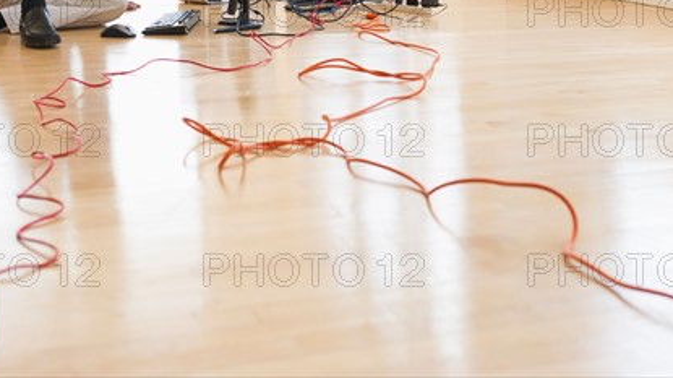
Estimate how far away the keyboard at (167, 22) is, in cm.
345.7
